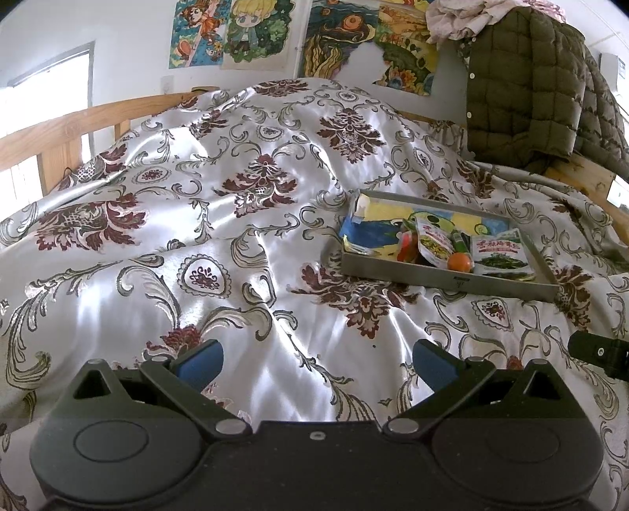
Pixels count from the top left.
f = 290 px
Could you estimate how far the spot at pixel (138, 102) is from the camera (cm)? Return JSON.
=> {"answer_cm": 57.1}
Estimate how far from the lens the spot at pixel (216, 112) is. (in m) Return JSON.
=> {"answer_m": 0.670}
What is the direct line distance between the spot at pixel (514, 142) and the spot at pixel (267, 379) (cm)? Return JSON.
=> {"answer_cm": 88.2}
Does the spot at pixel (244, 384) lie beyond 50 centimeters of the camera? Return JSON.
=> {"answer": false}
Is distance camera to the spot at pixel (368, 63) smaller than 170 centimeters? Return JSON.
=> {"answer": true}
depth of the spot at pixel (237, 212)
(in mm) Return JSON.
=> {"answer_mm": 475}
